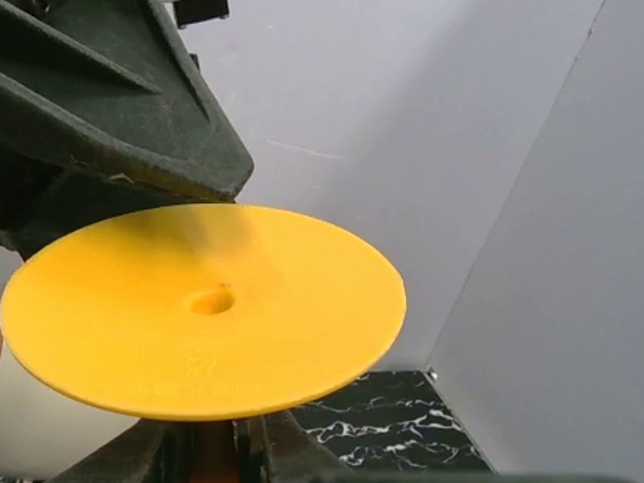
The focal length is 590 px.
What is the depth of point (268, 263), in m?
0.120
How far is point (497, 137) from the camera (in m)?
0.740
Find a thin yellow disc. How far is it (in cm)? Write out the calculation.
Location: (180, 312)
Edges: (0, 312), (405, 312)
Span in the image = 405 - 0 = 405 px
Actual span ≈ 7.2 cm
Depth = focal length · actual span / span in the image = 590 · 7.2 / 405 = 10.5 cm
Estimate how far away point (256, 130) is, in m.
0.658
